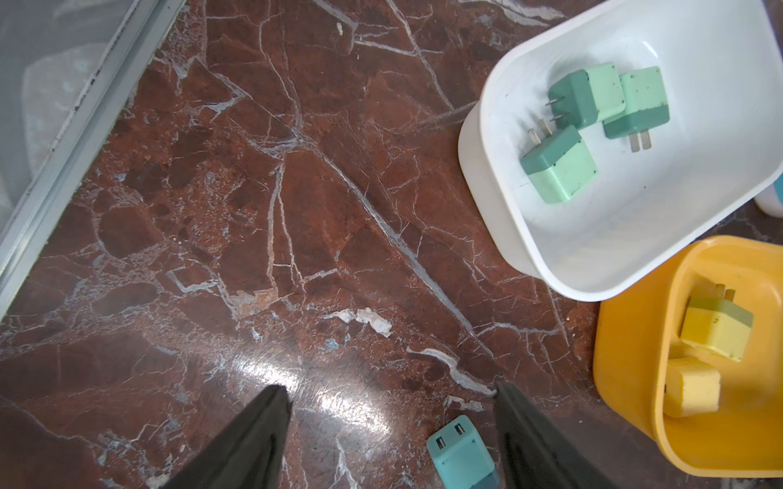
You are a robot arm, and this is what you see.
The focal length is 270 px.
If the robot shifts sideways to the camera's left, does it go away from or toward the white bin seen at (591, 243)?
away from
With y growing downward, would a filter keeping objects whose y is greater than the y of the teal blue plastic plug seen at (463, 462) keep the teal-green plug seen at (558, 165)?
no
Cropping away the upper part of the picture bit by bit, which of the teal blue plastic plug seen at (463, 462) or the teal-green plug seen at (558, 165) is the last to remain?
the teal blue plastic plug
